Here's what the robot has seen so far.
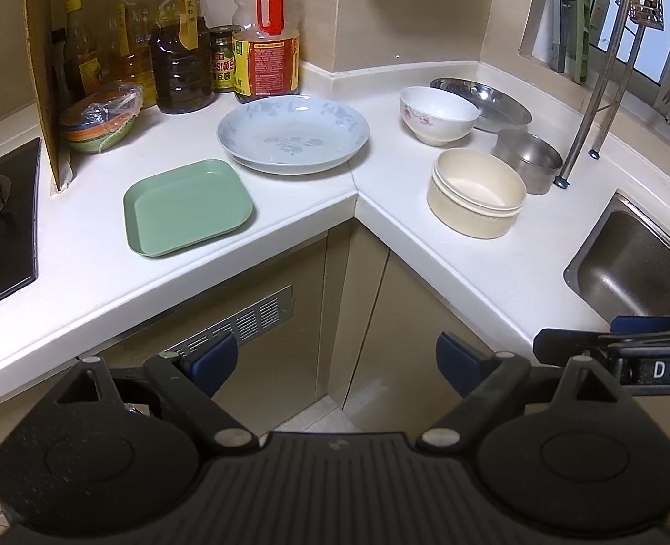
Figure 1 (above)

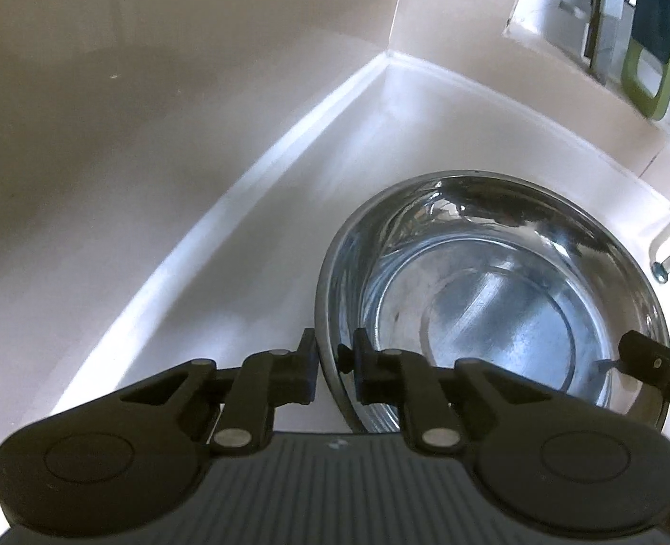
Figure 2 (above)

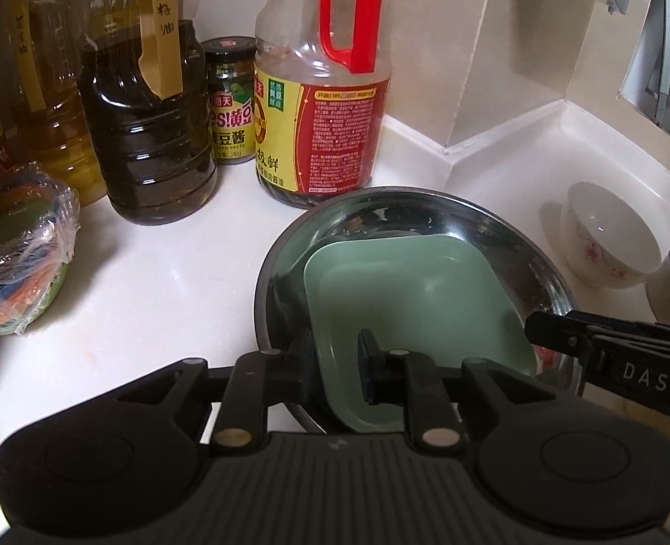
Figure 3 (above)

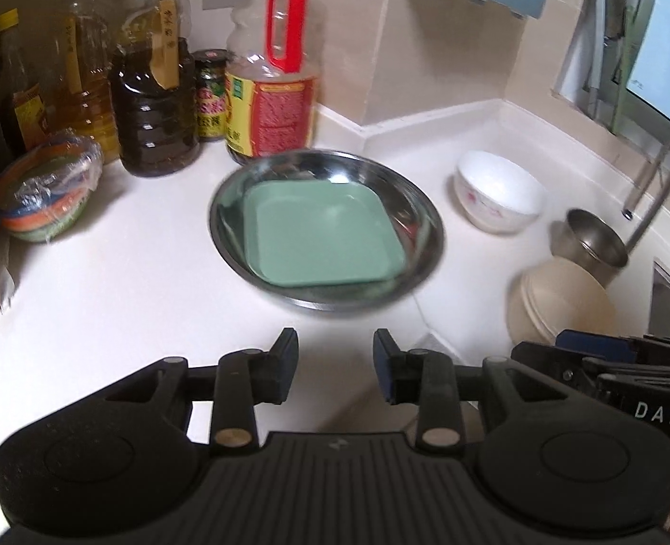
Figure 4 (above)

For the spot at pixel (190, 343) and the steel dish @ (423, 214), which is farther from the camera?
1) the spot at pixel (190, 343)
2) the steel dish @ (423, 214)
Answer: 2) the steel dish @ (423, 214)
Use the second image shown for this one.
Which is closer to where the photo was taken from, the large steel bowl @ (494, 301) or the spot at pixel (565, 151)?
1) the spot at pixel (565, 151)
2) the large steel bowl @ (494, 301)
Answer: 2) the large steel bowl @ (494, 301)
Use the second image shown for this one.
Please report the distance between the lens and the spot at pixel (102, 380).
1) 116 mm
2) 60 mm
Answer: 1) 116 mm
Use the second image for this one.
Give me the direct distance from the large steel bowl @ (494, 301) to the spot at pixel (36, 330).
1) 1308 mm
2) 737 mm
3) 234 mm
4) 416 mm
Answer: 3) 234 mm
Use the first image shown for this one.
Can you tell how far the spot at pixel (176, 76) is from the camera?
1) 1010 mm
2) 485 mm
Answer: 2) 485 mm
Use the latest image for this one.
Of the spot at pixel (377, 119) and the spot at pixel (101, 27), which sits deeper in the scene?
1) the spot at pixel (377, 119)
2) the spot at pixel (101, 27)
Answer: 1) the spot at pixel (377, 119)
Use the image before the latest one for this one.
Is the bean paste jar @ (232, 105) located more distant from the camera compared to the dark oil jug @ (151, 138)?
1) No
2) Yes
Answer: 2) Yes
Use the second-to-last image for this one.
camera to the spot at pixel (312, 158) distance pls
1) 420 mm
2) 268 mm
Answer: 2) 268 mm
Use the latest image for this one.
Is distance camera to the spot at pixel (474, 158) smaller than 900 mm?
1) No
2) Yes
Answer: 2) Yes
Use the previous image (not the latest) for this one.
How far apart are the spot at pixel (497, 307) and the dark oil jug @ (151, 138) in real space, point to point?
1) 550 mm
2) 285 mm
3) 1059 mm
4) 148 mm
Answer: 2) 285 mm
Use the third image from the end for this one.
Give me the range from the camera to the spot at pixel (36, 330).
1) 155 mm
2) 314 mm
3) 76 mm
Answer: 3) 76 mm
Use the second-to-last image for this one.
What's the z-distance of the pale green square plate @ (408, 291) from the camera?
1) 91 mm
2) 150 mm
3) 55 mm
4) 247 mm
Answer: 4) 247 mm
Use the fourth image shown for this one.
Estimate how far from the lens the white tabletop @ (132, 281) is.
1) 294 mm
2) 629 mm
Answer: 1) 294 mm
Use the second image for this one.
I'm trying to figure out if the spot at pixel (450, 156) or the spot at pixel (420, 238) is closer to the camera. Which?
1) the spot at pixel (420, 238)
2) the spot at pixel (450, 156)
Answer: 1) the spot at pixel (420, 238)
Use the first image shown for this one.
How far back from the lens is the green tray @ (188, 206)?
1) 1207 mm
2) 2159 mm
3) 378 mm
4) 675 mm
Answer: 3) 378 mm
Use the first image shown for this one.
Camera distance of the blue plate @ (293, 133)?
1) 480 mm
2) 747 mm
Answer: 1) 480 mm
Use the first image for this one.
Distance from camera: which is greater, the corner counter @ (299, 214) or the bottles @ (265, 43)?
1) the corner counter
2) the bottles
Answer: 2) the bottles
